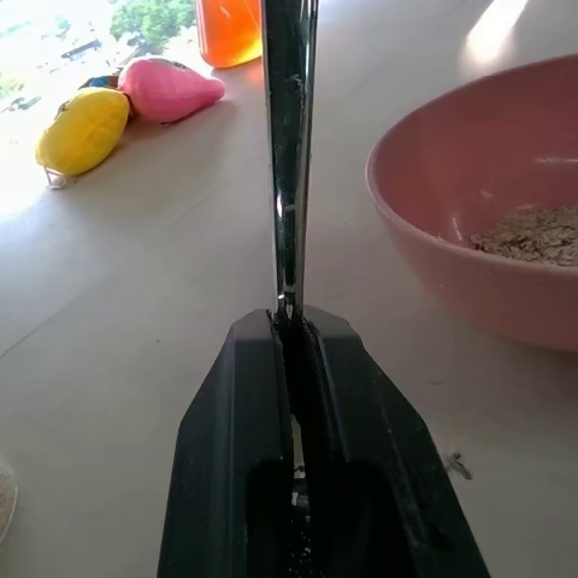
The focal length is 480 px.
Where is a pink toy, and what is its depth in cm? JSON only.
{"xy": [165, 90], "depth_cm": 43.4}
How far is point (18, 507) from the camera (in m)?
0.167
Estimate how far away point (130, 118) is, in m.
0.484
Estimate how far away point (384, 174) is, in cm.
16.8
